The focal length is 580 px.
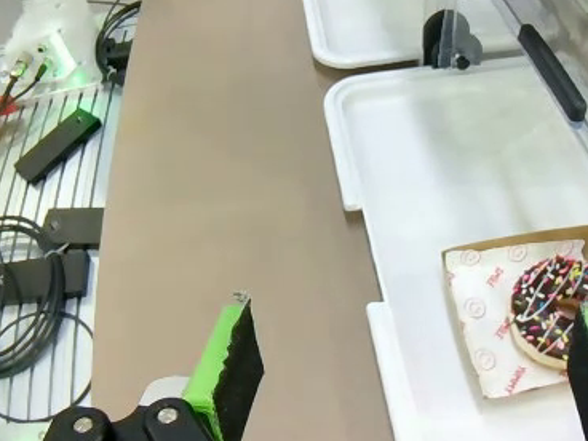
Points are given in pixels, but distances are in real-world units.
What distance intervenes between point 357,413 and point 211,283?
17.3cm

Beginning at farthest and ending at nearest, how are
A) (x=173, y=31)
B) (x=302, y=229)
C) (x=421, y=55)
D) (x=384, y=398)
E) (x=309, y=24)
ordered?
1. (x=173, y=31)
2. (x=309, y=24)
3. (x=421, y=55)
4. (x=302, y=229)
5. (x=384, y=398)

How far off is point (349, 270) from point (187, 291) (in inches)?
5.68

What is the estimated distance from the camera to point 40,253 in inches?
28.80

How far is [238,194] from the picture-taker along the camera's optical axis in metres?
0.570

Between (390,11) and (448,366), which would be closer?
(448,366)

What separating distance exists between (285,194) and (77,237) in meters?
0.331

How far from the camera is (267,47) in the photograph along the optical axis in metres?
0.717

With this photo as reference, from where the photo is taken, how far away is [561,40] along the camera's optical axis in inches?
14.93

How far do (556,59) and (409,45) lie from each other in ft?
1.112

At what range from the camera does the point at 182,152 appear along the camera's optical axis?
619 mm

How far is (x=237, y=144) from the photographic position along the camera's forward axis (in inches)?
24.17

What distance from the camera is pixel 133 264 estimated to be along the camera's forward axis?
0.535 meters

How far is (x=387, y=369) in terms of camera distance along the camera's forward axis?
1.360ft

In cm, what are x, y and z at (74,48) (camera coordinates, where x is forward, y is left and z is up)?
(94.1, 39.4, 29.0)

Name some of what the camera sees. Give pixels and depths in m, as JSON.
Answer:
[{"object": "dark sprinkled donut", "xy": [560, 305], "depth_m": 0.404}]

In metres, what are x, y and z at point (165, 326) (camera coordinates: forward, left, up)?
(0.491, 0.113, -0.092)

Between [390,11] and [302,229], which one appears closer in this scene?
[302,229]
